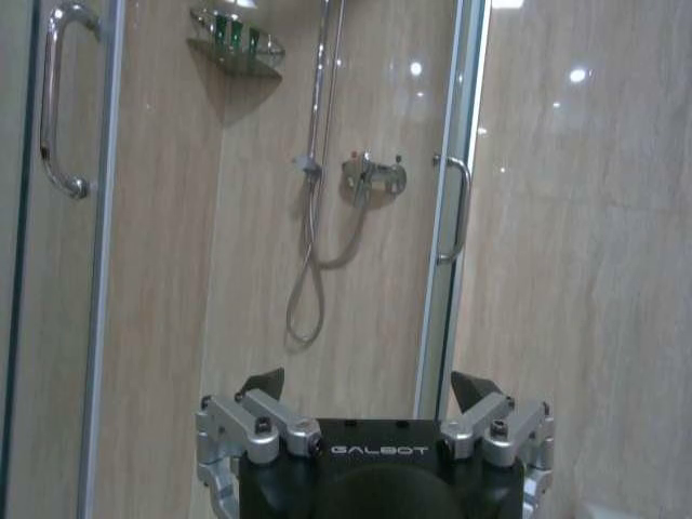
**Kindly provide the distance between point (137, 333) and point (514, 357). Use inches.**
42.9

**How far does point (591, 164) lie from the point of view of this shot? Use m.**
0.999

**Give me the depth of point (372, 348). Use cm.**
113.4

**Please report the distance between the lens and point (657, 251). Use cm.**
95.9

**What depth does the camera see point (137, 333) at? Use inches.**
39.7

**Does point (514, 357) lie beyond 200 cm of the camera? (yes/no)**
no

